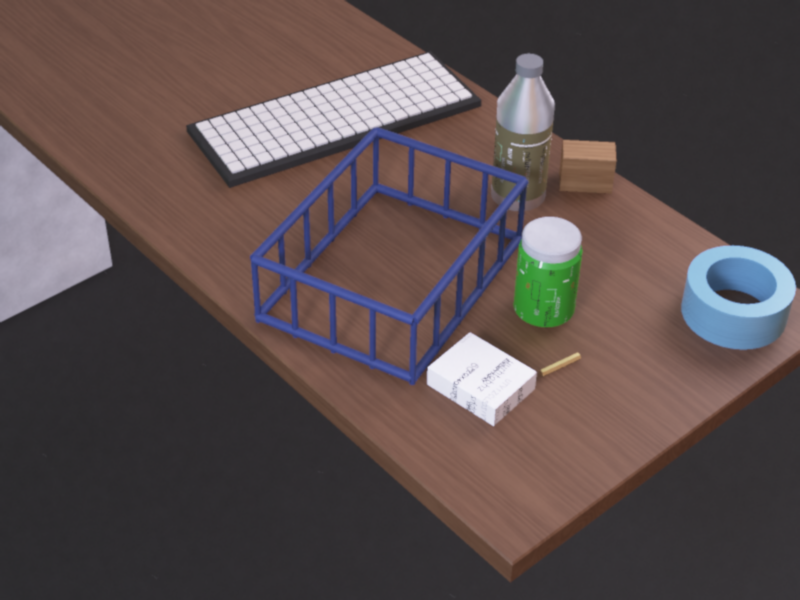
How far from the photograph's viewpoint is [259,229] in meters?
1.678

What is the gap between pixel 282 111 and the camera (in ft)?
5.979

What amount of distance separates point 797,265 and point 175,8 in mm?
1296

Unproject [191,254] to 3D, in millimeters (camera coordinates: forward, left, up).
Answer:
(1643, 239, 52)

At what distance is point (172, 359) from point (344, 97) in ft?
2.619

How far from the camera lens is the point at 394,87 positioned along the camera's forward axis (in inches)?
73.42

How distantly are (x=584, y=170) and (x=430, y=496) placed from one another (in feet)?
1.665

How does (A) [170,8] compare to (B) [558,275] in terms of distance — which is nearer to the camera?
(B) [558,275]

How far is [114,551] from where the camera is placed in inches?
85.84

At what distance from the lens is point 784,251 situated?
271.4cm

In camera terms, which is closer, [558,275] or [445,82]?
[558,275]

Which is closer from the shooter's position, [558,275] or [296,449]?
[558,275]

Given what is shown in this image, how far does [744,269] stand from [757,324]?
93 millimetres

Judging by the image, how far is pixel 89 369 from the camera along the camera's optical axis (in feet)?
8.080

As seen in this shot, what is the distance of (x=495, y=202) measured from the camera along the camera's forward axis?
5.642 ft

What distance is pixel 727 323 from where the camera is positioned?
1520 millimetres

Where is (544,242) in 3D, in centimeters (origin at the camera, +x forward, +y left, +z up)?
(149.9, -15.1, 6.0)
